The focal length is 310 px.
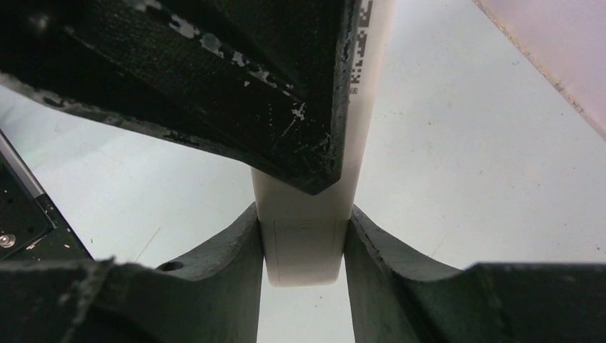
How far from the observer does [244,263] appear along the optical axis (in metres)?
0.093

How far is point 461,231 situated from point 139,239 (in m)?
0.415

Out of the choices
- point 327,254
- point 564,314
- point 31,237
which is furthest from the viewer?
point 31,237

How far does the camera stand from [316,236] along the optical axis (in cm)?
12.6

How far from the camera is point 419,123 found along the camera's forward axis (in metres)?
0.459

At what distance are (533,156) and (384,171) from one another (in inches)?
10.19

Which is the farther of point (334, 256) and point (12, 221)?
point (12, 221)

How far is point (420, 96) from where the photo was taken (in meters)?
0.473

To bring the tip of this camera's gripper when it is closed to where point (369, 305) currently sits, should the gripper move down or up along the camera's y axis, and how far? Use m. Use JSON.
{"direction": "down", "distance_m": 0.021}

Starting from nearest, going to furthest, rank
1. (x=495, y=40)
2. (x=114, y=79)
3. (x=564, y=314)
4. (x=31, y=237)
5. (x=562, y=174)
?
(x=564, y=314) → (x=114, y=79) → (x=31, y=237) → (x=562, y=174) → (x=495, y=40)

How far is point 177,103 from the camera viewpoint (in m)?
0.063

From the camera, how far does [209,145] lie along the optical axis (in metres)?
0.070

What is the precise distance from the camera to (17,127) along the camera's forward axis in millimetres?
360

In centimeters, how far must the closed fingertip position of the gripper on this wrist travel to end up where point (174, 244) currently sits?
26.6

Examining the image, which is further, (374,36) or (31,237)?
(31,237)

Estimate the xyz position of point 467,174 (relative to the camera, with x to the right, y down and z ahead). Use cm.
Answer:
(24.0, 0.3, 45.2)

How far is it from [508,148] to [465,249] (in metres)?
0.183

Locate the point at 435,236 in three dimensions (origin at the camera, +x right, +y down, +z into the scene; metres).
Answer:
(0.177, 0.087, 0.417)

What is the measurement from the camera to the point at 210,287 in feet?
0.202

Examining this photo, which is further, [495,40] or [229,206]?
[495,40]

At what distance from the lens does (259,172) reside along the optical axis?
0.327ft

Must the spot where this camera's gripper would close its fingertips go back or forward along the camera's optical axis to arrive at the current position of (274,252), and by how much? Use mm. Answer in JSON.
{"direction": "back", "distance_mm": 18}

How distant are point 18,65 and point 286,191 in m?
0.074

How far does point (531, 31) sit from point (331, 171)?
62.6cm

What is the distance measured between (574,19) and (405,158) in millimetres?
350

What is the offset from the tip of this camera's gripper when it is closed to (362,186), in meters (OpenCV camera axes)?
(0.078, 0.001, 0.267)

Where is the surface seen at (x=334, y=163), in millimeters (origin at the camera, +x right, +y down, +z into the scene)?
(8, -2, 86)
